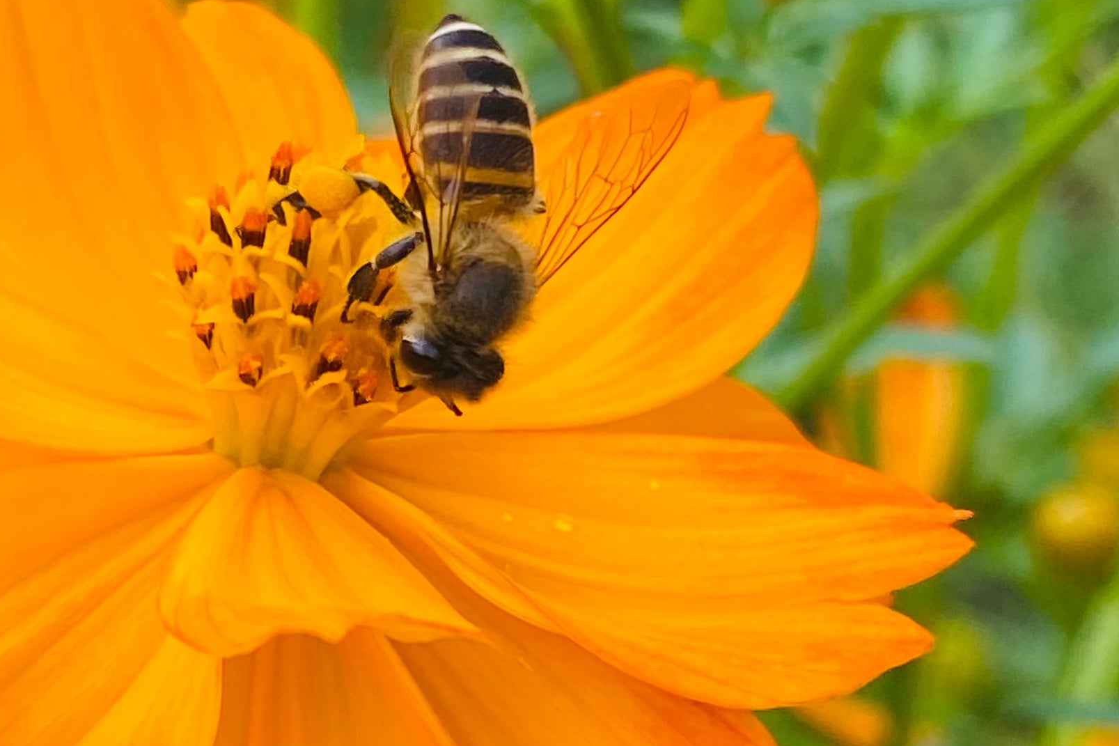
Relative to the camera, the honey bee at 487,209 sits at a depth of 12.8 cm.
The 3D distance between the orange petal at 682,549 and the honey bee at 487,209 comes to 2.3 cm.
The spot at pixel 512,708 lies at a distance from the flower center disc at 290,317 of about 2.3 cm.
